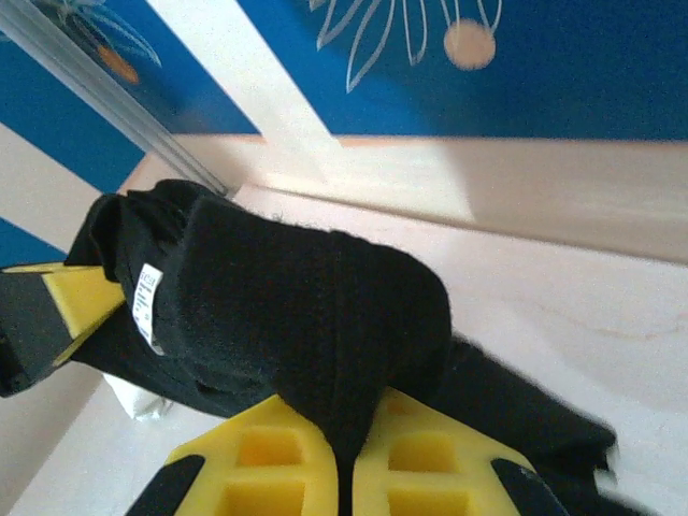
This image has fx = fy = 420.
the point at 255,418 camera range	7.5 cm.
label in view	True.
